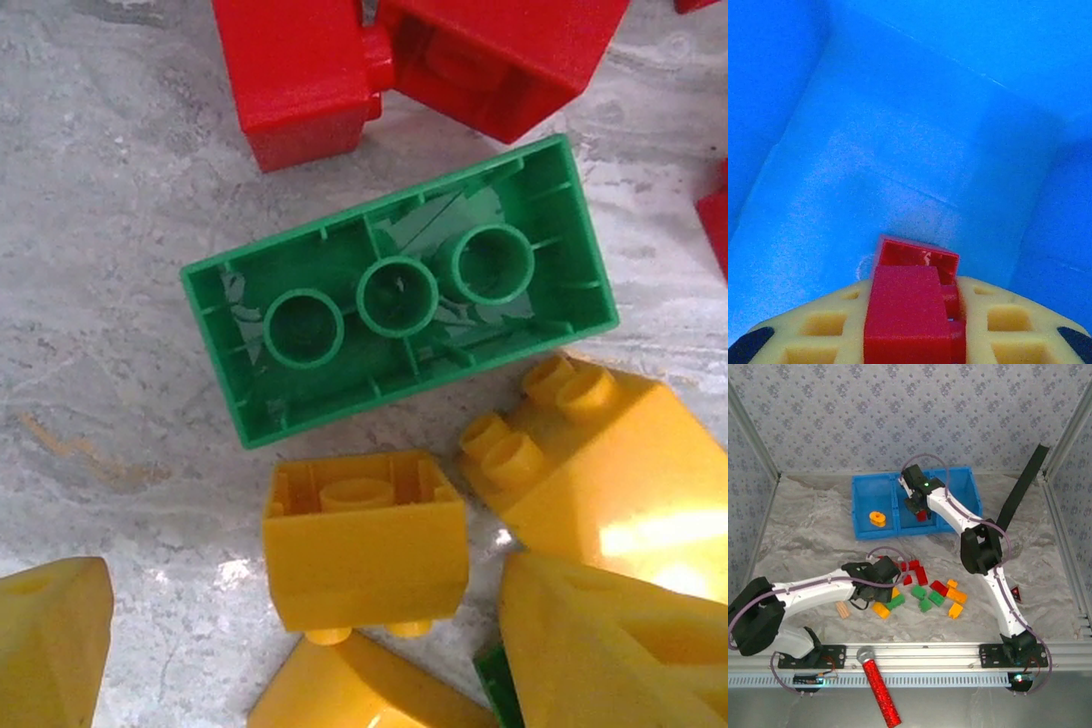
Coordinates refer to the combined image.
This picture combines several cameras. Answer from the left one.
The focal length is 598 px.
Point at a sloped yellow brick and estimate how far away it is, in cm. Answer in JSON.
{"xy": [605, 478], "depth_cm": 9.4}
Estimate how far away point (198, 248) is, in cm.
11.8
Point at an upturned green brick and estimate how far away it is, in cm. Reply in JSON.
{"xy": [398, 288], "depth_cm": 10.9}
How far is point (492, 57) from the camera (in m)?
0.08
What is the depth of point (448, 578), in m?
0.09
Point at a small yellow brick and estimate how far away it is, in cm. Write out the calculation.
Pixel: (361, 539)
Endpoints: (263, 558), (468, 540)
Size in the image = sqrt((468 - 263)^2 + (558 - 540)^2) = 206 px
Physical size: about 3.2 cm
Distance = focal length * physical size / size in the image = 598 * 3.2 / 206 = 9.3 cm
